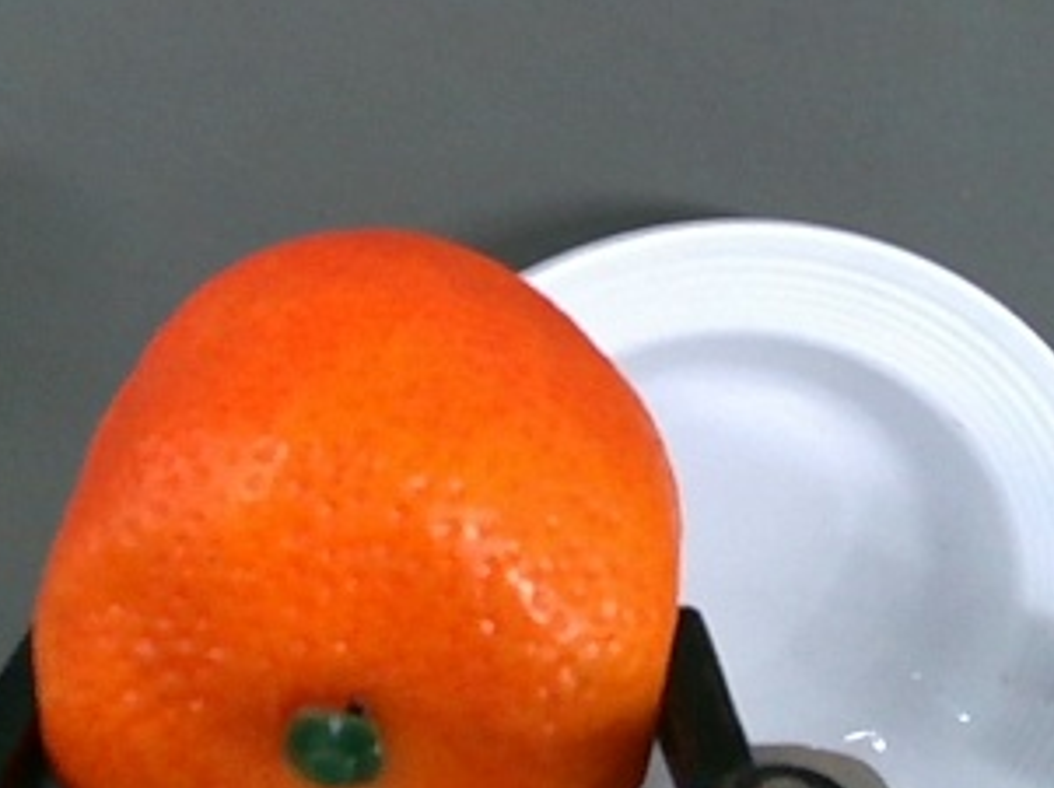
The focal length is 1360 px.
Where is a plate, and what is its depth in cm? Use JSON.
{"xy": [912, 534], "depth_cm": 36.6}
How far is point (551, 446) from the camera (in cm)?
12.5
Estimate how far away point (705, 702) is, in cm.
13.3
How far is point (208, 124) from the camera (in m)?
0.361
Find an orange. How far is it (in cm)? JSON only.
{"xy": [365, 562], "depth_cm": 11.6}
